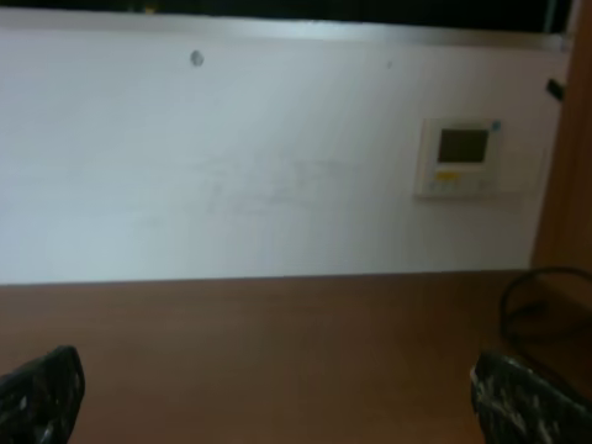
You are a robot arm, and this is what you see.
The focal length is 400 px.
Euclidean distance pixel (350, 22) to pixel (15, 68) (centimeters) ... 47.6
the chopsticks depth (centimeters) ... No chopsticks in this image.
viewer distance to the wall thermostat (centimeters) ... 65.4
